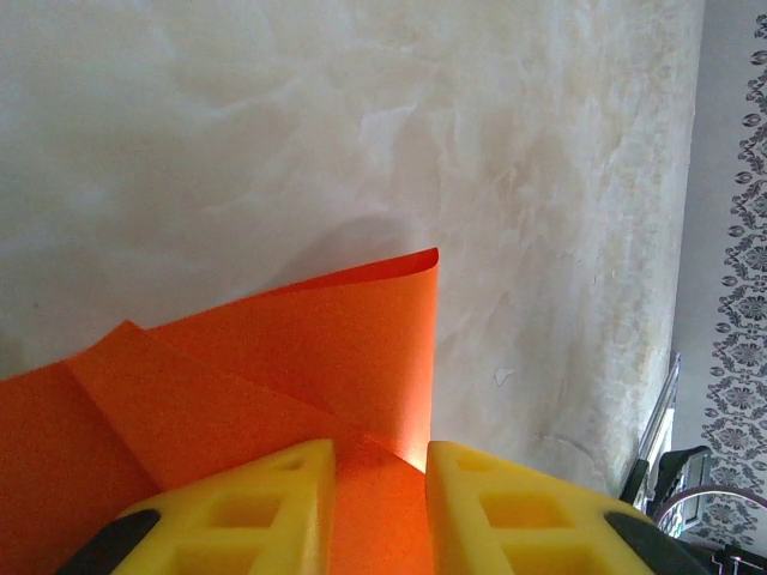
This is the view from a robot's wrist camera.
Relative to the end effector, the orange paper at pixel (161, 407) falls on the left.
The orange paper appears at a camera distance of 6.9cm.
